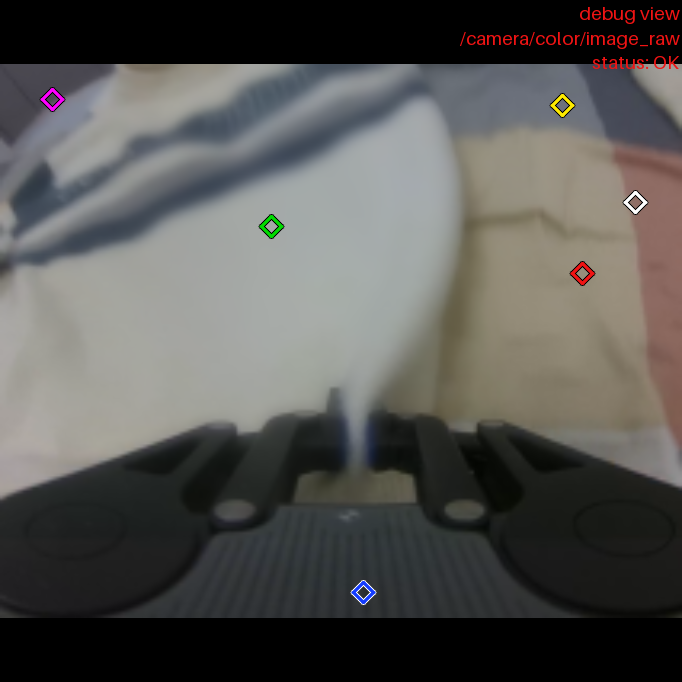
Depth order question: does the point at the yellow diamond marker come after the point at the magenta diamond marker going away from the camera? Nope
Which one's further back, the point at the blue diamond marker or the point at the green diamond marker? The point at the green diamond marker
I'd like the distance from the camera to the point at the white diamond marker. 192 millimetres
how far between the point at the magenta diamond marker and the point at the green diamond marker 1651 millimetres
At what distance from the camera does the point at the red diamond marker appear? 183 millimetres
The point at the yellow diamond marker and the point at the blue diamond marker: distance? 349 millimetres
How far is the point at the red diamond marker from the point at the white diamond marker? 81 millimetres
